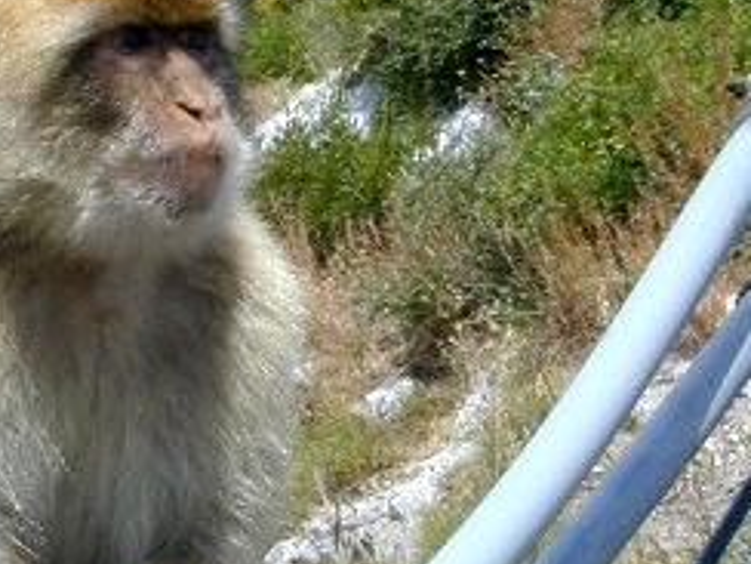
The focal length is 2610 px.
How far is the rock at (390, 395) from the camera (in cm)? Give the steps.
Opposite edges: (364, 417), (415, 380)
True size ≈ 30.8 cm
Size in pixels = sqrt((415 - 364)^2 + (417 - 380)^2) = 63 px
Distance from the camera = focal length * true size / size in pixels = 2610 * 30.8 / 63 = 1276.0 cm
